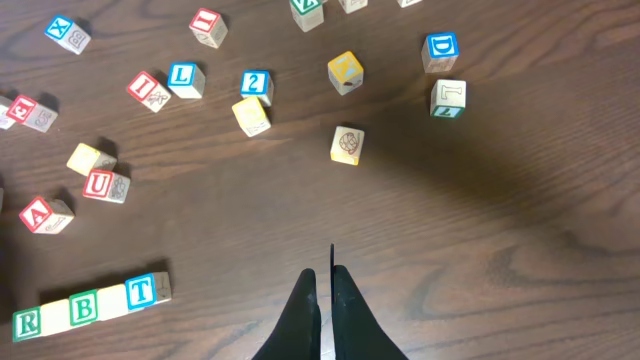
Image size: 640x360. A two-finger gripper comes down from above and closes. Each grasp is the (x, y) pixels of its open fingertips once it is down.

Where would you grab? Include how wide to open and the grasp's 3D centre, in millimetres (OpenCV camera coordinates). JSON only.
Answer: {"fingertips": [[94, 208], [114, 145]], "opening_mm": 76, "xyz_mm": [-249, -3, 377]}

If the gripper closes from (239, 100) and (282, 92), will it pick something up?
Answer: Yes

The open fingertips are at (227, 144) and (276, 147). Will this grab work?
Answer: No

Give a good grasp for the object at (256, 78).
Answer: [[224, 108], [287, 105]]

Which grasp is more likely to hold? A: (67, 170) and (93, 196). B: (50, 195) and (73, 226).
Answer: B

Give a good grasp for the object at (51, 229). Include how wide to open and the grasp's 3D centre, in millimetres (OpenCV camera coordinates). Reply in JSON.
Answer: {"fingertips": [[43, 190], [68, 243]], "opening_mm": 75, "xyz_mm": [-302, 43, 371]}

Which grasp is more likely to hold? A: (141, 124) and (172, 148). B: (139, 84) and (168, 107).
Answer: B

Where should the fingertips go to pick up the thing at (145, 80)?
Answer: [[153, 125], [154, 67]]

